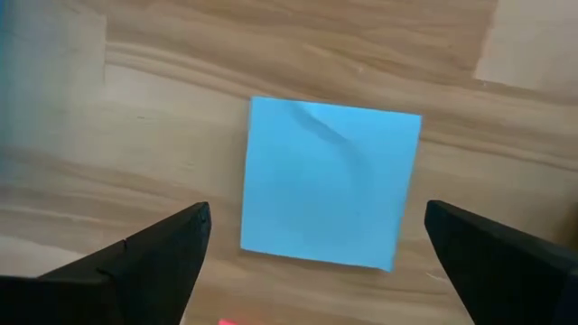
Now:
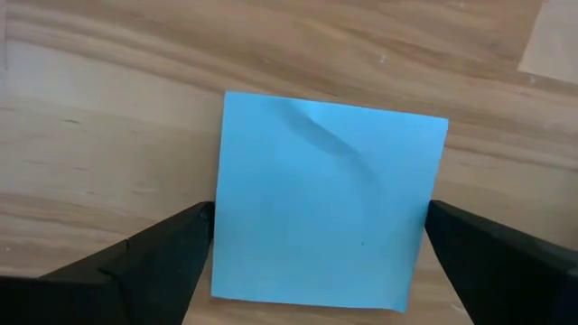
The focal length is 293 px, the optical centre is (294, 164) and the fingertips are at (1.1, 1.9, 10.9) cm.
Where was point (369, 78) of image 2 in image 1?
[352, 86]
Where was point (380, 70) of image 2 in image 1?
[360, 80]
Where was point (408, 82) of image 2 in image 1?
[383, 88]
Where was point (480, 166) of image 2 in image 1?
[449, 155]
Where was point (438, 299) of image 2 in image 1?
[417, 265]
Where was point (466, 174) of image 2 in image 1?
[437, 162]
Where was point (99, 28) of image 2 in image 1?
[164, 55]
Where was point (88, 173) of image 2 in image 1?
[152, 154]
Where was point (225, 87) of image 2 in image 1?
[249, 93]
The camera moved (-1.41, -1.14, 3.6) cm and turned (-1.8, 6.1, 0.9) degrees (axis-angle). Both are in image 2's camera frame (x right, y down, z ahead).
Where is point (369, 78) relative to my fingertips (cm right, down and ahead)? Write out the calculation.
In image 1: (352, 86)
Lens distortion: small
Corrected for the turn = (352, 86) rotated by (1.8, -6.1, -0.9) degrees = (319, 77)
Disparity in x = 319 − 369 = -50 px
Pixels from centre = 319 − 294 = 25 px
Depth = (focal length × move right − pixels from centre × move ahead) ÷ disparity = (293 × (-1.41) − 25 × 3.6) ÷ (-50) = (-413.13 − 90) ÷ (-50) = -503.13 ÷ (-50) = 10.1 cm
Right of the camera = (x − centre x) × depth ÷ focal length = (369 − 294) × 10.1 ÷ 293 = 2.6 cm
Down from the camera = (y − centre y) × depth ÷ focal length = (78 − 164) × 10.1 ÷ 293 = -3.0 cm
From the fingertips = (right, down, depth) − fingertips = (2.6, -3.0, 10.1) − (1.1, 1.9, 10.9) = (1.5, -4.9, -0.8) cm
If I closed now, would that point be between the fingertips? no
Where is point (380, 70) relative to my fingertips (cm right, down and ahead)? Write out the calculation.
In image 1: (360, 80)
Lens distortion: small
Corrected for the turn = (360, 80) rotated by (1.8, -6.1, -0.9) degrees = (327, 71)
Disparity in x = 327 − 380 = -53 px
Pixels from centre = 327 − 294 = 33 px
Depth = (focal length × move right − pixels from centre × move ahead) ÷ disparity = (293 × (-1.41) − 33 × 3.6) ÷ (-53) = (-413.13 − 118.8) ÷ (-53) = -531.93 ÷ (-53) = 10.0 cm
Right of the camera = (x − centre x) × depth ÷ focal length = (380 − 294) × 10.0 ÷ 293 = 2.9 cm
Down from the camera = (y − centre y) × depth ÷ focal length = (70 − 164) × 10.0 ÷ 293 = -3.2 cm
From the fingertips = (right, down, depth) − fingertips = (2.9, -3.2, 10.0) − (1.1, 1.9, 10.9) = (1.8, -5.1, -0.9) cm
If I closed now, would that point be between the fingertips? no
